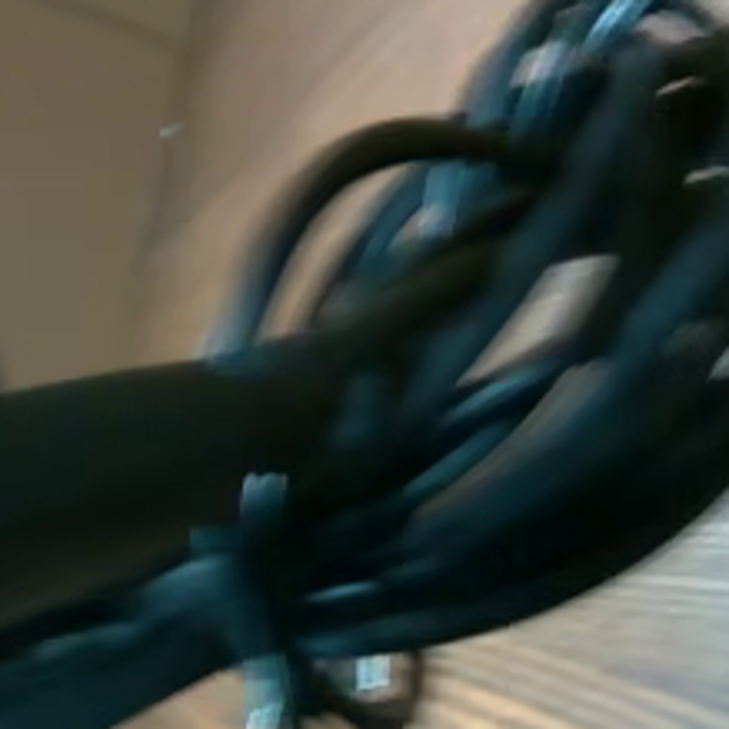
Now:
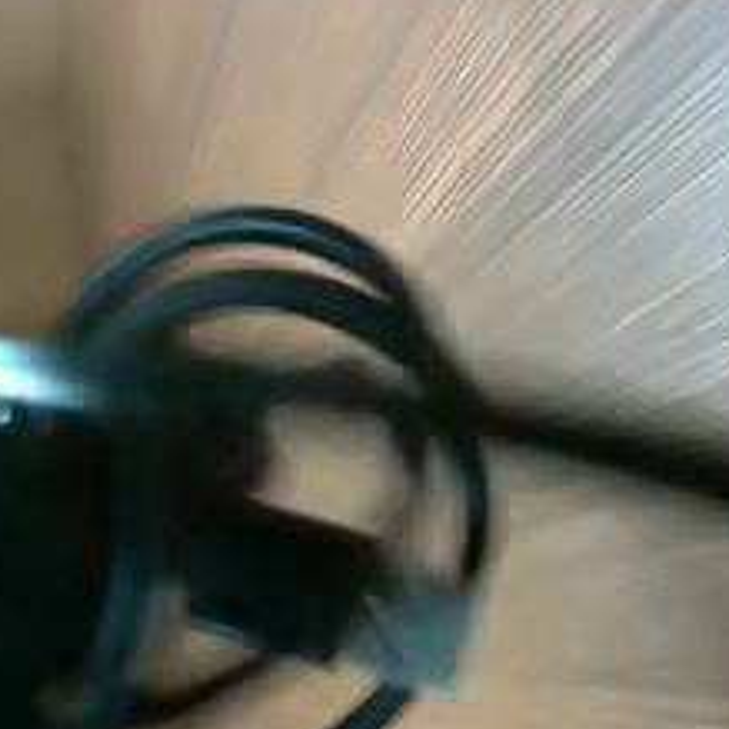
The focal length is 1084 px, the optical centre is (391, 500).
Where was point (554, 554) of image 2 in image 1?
hidden
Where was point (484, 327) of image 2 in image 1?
hidden
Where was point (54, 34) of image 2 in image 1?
out of view
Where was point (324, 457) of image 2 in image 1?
hidden
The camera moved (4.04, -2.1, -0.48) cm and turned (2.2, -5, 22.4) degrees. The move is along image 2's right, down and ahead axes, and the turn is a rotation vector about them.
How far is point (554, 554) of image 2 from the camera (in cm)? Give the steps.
Same point in image 1: hidden, so can't triangulate
Depth ≈ 25.9 cm
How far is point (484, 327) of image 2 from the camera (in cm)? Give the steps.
Same point in image 1: hidden, so can't triangulate
Depth ≈ 27.2 cm
